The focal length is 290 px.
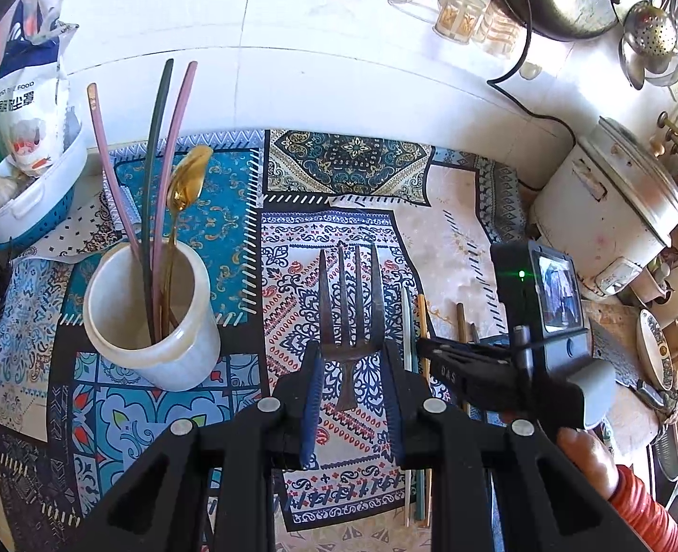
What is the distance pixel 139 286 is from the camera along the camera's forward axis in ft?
0.585

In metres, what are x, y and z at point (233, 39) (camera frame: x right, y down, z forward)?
(-0.124, -0.268, 0.235)

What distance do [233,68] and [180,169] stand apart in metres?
0.206

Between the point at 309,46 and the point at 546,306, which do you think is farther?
the point at 309,46

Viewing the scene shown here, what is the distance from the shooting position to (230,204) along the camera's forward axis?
0.334 m

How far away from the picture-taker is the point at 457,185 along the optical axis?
43.8 centimetres

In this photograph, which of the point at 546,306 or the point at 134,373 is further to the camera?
the point at 134,373

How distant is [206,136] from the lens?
317 millimetres

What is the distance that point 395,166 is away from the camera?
41.1 centimetres

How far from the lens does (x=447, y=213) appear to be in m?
0.422

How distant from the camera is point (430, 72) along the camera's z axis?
0.983ft

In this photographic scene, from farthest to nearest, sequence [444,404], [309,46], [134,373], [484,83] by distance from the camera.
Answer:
[484,83] → [309,46] → [134,373] → [444,404]

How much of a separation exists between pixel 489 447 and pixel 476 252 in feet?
1.157

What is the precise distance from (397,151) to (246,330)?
31.4 centimetres

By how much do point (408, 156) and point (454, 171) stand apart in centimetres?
9.3

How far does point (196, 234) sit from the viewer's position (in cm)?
29.7

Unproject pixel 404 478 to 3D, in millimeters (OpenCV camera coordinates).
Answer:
(53, 173, 202)

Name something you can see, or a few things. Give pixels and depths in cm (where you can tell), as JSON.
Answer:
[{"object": "gold spoon", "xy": [189, 180], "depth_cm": 16.2}, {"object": "rice cooker", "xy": [609, 199]}, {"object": "white cup", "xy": [151, 313], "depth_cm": 17.7}, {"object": "food bag", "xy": [30, 113]}, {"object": "patterned mat", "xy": [343, 170], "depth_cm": 40.4}, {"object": "dark metal fork", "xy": [352, 353], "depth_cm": 12.3}]
